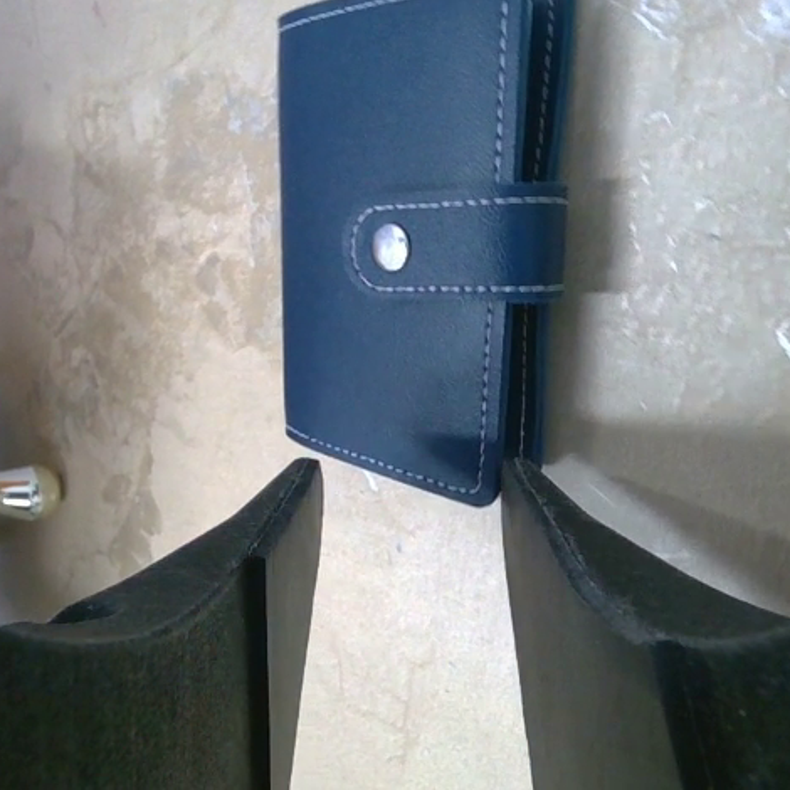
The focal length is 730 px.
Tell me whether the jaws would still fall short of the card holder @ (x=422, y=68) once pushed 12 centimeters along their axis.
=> No
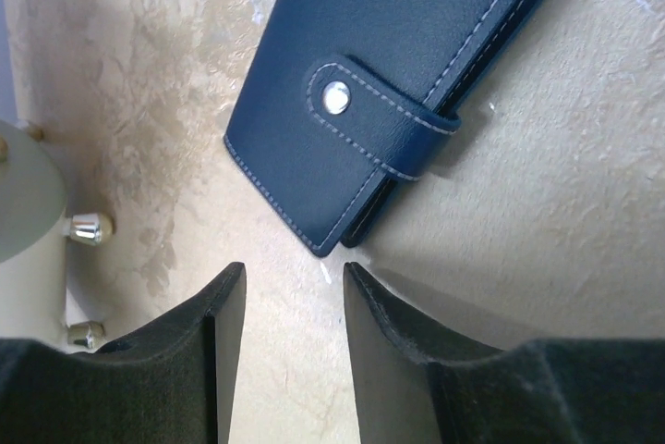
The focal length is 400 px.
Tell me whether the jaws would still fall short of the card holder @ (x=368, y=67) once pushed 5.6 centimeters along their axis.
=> No
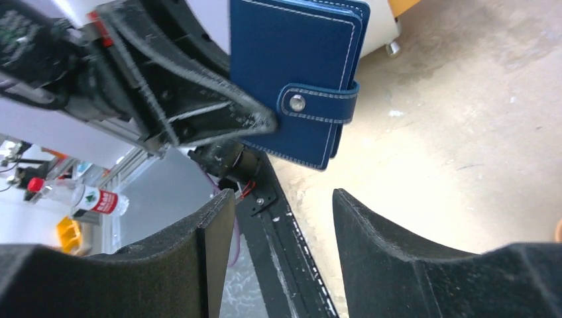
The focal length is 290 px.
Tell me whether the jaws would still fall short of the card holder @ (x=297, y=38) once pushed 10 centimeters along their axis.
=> No
